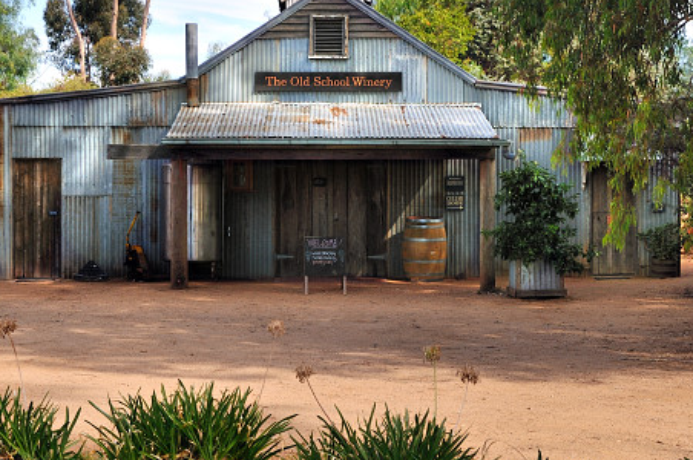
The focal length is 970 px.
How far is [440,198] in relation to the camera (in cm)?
1896

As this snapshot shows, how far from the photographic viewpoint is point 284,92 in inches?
737

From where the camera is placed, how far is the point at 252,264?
1906 cm

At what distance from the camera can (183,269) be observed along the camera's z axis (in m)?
17.2

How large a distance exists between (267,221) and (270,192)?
1.87ft

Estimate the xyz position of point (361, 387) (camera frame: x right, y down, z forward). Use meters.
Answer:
(0.12, 1.28, 8.03)

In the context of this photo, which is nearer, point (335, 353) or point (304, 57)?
point (335, 353)

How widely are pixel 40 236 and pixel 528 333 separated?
1098 cm

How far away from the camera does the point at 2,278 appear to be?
18821 millimetres

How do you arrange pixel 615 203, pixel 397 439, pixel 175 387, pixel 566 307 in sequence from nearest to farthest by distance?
pixel 397 439 → pixel 175 387 → pixel 615 203 → pixel 566 307

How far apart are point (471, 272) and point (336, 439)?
1448cm

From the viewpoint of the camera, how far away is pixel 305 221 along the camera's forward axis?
1910 cm

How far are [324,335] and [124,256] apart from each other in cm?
867

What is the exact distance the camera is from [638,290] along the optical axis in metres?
16.7

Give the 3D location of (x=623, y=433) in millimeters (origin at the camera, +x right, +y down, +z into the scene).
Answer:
(1818, 1330, 6416)

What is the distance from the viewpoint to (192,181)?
17.0 m

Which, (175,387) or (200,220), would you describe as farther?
(200,220)

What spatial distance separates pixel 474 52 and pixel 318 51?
1714 centimetres

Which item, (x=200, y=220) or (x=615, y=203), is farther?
(x=200, y=220)

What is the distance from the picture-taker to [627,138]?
9406 millimetres

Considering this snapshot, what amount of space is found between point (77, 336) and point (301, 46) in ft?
29.6

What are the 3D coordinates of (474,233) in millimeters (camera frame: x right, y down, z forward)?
(2515, 71, 19030)

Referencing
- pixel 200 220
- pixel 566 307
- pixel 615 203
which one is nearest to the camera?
pixel 615 203
